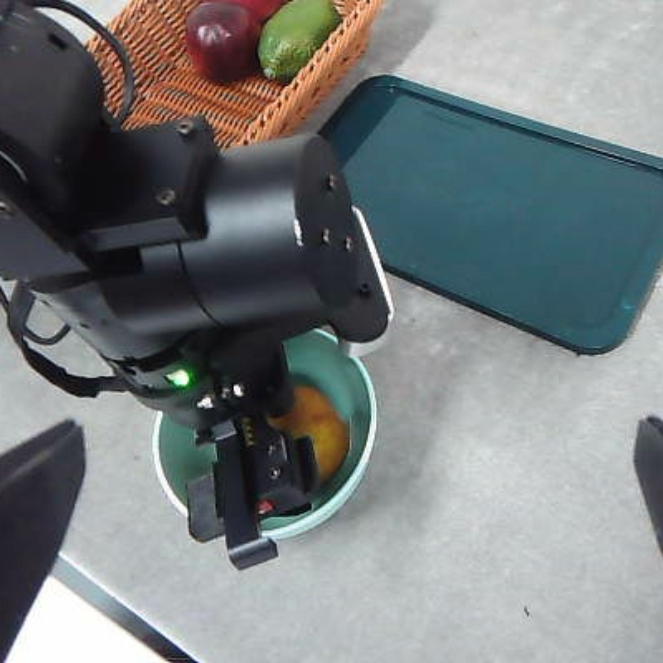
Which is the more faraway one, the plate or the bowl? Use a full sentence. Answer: Of the plate and the bowl, the one farther from the camera is the plate.
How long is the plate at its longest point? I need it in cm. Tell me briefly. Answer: In real life, the plate is about 27.0 cm long.
